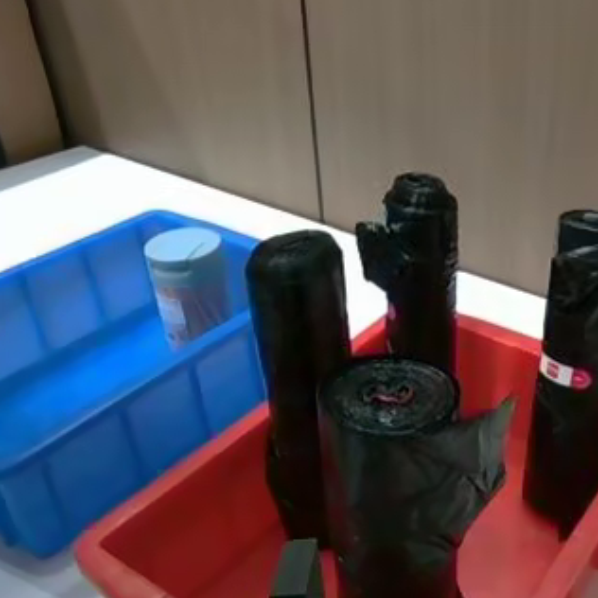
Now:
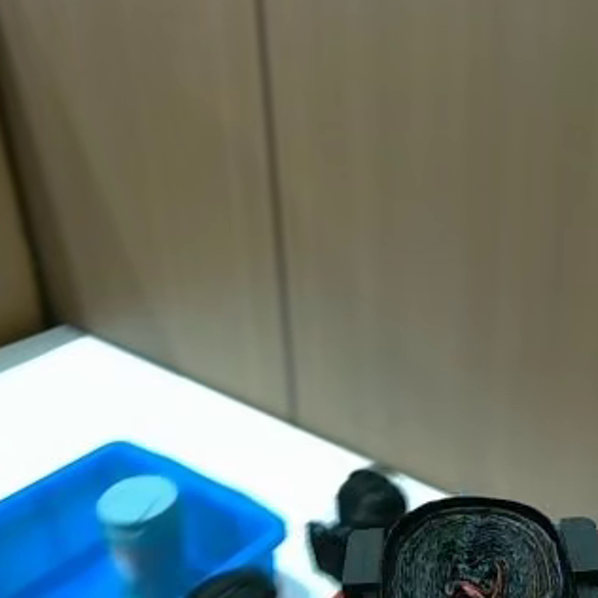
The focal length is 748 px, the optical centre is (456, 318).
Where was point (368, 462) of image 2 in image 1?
hidden
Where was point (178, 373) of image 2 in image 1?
[202, 185]
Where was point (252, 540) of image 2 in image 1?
hidden
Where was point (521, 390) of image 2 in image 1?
[551, 155]
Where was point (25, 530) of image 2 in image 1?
[73, 285]
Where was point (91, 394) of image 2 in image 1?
[118, 202]
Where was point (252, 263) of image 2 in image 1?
[277, 52]
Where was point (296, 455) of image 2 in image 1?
hidden
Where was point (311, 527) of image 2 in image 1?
[360, 227]
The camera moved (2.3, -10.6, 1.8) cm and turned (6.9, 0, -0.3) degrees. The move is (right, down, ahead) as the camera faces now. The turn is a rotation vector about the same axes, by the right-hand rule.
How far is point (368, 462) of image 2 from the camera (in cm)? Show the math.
Match in image 1: hidden, so can't triangulate
Estimated depth ≈ 65.8 cm
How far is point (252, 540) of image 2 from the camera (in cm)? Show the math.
Match in image 1: hidden, so can't triangulate
Estimated depth ≈ 49.7 cm
